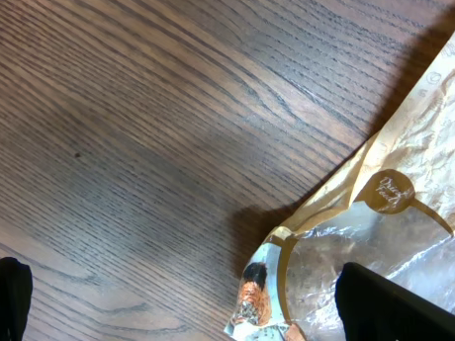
How far is it, along the gripper's heading, from the fingertips to the brown snack bag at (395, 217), in cm?
=> 6.1
For the next grasp on the brown snack bag, shift left or shift right?
=> right
